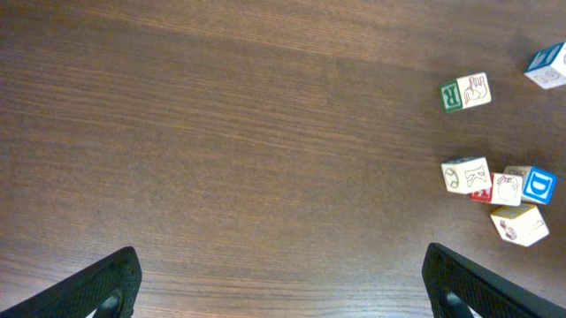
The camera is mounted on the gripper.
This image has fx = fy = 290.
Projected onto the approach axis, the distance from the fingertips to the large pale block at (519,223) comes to 0.155 metres.
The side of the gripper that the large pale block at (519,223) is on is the right.
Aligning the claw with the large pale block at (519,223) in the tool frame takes 0.235 metres right and 0.109 metres down.
